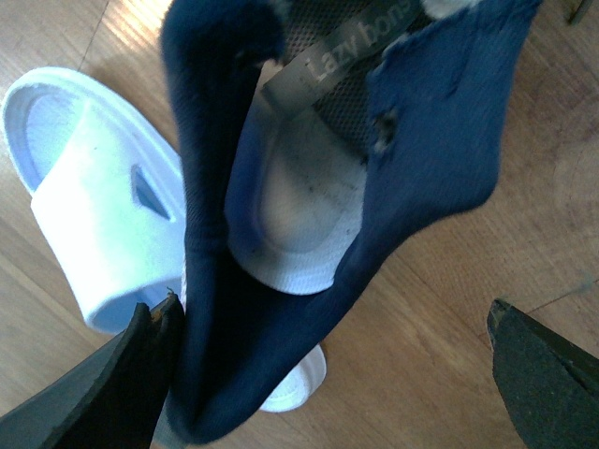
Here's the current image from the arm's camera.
Where in the image do you see the navy collar, and how far from the camera (in inches)? Not visible? Then just say unknown.
<211, 282>, 3.8 in
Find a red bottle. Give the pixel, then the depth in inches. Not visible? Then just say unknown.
unknown
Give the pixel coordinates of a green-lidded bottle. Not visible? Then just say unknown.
unknown
Give a pixel on a pale blue slide, and its distance along the optical axis in inches. Not visible? Then just say unknown.
<94, 207>, 7.2 in
